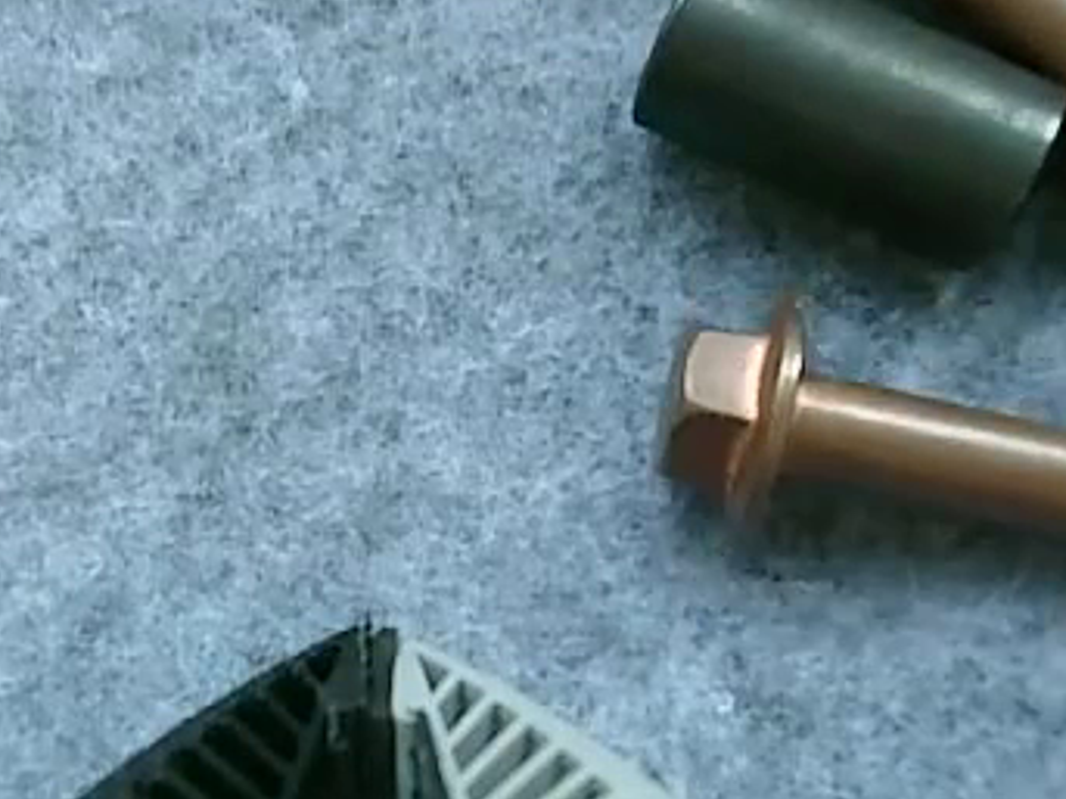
Need the sleeve's length. Round it. Write numbers in words.
two inches
The sleeve — depth? Round it. Write numbers in words.
six inches
Report the depth value at the bolt. Round it. Write numbers in words.
six inches
